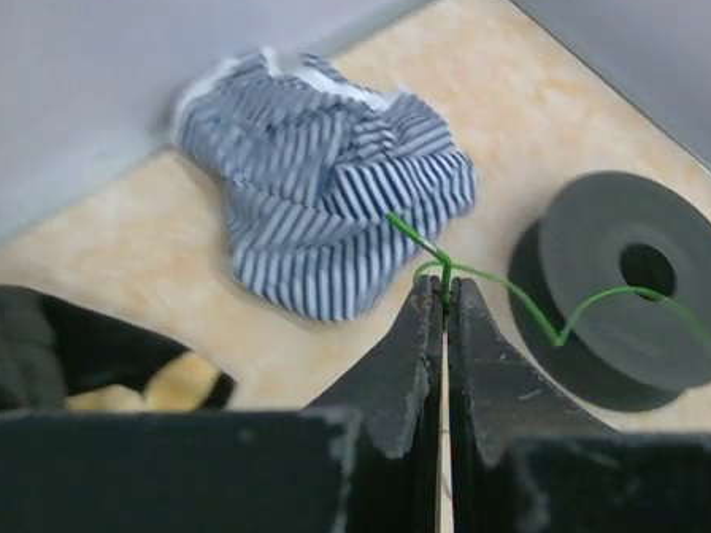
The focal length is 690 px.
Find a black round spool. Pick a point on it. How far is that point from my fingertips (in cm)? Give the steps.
Where the fingertips would meet: pixel (447, 295), depth ≈ 14.9 cm
Black round spool: pixel (621, 233), depth ≈ 57.9 cm
Ahead = object depth - fingertip depth = 57.9 - 14.9 = 43.0 cm
Right of the fingertips ≈ 14.6 cm
Down from the fingertips ≈ 0.4 cm
Total distance = √(ahead² + right² + down²) = √(43.0² + 14.6² + 0.4²) = 45.4 cm
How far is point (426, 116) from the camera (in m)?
0.619
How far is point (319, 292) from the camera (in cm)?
50.2
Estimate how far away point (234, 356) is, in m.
0.484
